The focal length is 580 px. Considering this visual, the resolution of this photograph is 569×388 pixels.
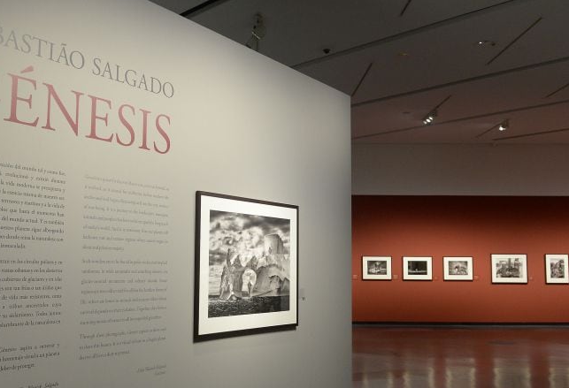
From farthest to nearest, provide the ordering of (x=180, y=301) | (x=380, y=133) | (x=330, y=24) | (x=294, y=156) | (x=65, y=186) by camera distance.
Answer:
(x=380, y=133) → (x=330, y=24) → (x=294, y=156) → (x=180, y=301) → (x=65, y=186)

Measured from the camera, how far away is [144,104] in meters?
5.74

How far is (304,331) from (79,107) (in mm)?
4145

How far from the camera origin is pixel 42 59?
4863mm

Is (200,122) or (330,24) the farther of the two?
(330,24)

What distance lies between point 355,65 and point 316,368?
233 inches

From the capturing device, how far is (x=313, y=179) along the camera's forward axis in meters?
7.96

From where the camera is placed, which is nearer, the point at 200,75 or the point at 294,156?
the point at 200,75

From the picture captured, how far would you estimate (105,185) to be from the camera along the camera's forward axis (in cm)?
529

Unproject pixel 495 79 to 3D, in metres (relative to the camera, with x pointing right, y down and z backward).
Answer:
(4.31, -2.33, -11.92)

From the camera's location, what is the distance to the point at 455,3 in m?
8.33

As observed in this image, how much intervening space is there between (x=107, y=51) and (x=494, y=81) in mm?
8978

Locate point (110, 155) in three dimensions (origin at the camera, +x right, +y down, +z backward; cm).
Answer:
(-162, -36, -536)

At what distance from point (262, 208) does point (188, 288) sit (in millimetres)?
1465

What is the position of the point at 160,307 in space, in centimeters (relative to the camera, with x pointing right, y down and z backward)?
(-123, 113, -570)

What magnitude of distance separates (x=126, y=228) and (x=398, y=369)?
7493 millimetres

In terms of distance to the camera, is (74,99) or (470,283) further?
(470,283)

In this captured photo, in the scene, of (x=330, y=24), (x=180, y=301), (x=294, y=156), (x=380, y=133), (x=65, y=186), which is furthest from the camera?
(x=380, y=133)

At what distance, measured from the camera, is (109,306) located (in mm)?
5197

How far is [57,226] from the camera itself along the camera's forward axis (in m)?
4.83

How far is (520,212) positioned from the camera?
18595 mm

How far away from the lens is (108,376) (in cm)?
514

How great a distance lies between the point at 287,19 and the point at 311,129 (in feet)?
6.56
